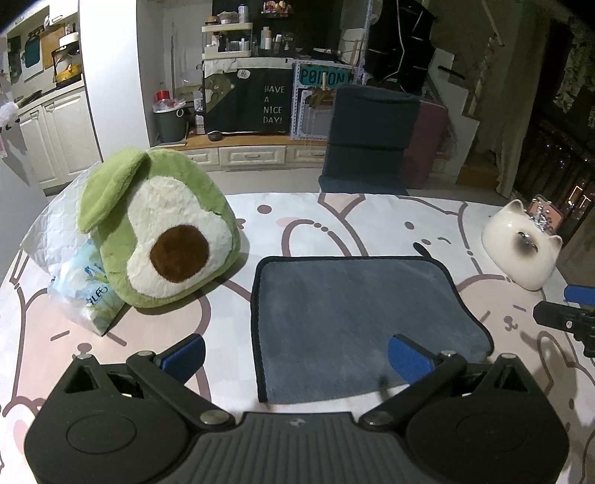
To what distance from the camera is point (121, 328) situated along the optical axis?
0.958ft

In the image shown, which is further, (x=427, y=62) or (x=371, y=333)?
(x=427, y=62)

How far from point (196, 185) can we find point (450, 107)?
87.24 inches

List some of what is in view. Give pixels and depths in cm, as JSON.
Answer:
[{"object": "green avocado plush", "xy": [159, 227], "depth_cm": 27.0}, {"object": "dark chair", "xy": [372, 138], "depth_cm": 102.0}, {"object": "pink cartoon-print cloth", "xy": [334, 227], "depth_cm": 44.5}, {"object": "grey-blue towel", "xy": [357, 320], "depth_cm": 31.9}, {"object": "plastic packet", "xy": [87, 294], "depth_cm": 24.7}]

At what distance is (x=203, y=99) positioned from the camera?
1.57 m

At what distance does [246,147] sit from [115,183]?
1778 millimetres

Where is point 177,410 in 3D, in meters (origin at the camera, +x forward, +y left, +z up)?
(0.062, 0.032, -0.037)

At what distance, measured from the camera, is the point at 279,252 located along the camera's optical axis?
0.40 metres

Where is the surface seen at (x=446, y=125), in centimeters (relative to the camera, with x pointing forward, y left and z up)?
(176.5, -120.7, 117.9)

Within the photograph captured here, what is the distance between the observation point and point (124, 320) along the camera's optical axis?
29.9 cm

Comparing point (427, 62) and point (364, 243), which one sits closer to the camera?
point (364, 243)

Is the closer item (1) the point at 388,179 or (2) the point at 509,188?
(1) the point at 388,179

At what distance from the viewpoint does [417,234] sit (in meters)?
0.46

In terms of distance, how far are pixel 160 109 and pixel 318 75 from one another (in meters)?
1.11

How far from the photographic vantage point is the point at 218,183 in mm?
1823

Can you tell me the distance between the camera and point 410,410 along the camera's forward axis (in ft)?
0.20

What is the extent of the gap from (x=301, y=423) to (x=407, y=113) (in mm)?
1218

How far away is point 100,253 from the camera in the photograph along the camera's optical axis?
257 mm
